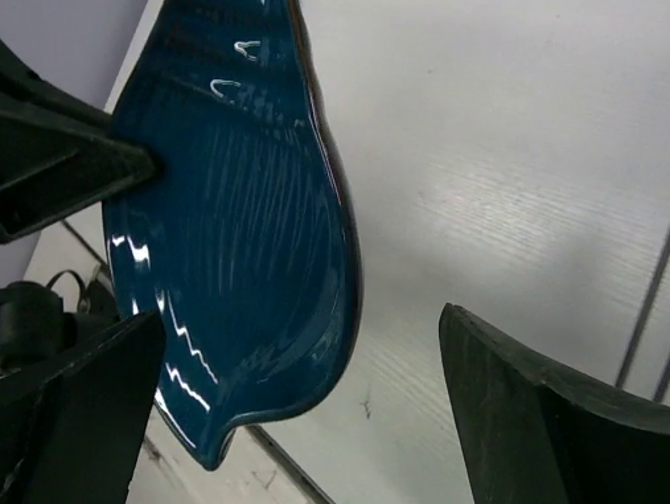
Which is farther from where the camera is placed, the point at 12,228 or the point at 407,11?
the point at 407,11

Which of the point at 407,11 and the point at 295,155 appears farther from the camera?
the point at 407,11

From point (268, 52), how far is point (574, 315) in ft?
0.76

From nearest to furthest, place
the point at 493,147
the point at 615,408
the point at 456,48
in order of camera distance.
the point at 615,408 < the point at 493,147 < the point at 456,48

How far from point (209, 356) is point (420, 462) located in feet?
0.62

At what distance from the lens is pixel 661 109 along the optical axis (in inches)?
11.55

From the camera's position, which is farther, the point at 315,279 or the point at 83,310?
the point at 83,310

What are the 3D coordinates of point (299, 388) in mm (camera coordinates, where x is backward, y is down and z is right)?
(-172, 45, -12)

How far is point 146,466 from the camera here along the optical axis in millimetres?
514

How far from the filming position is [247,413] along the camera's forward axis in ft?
0.63

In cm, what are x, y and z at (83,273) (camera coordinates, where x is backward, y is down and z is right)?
(-65.5, 2.7, -32.1)

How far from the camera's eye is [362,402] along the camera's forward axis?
0.38 metres

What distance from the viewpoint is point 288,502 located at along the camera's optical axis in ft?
1.30

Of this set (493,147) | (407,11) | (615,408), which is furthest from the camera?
(407,11)

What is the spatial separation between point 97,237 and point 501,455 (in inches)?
25.59

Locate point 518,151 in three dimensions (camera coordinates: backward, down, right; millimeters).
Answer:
(-340, -65, 119)

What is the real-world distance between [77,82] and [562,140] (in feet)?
2.09

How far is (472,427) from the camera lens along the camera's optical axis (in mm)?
122

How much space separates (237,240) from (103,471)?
10.9 cm

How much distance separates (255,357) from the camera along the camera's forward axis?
0.636 ft

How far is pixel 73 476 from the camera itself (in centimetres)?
9.3

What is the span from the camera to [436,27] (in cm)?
39.7
